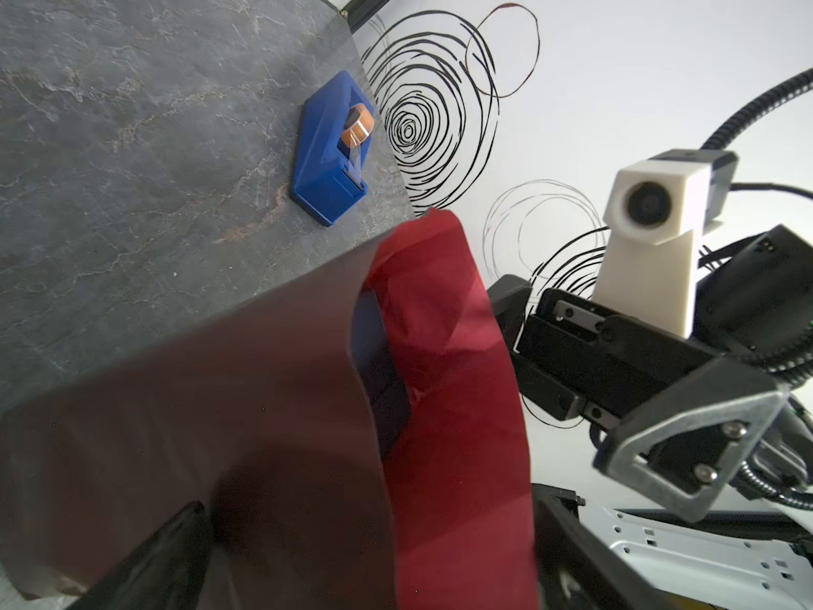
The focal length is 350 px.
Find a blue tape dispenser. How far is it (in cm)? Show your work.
Pixel: (337, 122)
Edge pixels: (324, 224), (345, 71)
Apparent size = √((345 - 324)² + (224 - 71)²) = 154 px
Actual size ≈ 16.6 cm
Distance = focal length · actual size / apparent size = 350 · 16.6 / 154 = 37.7 cm
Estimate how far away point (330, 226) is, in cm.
40.8
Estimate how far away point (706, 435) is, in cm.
14.6
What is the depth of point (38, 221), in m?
0.193
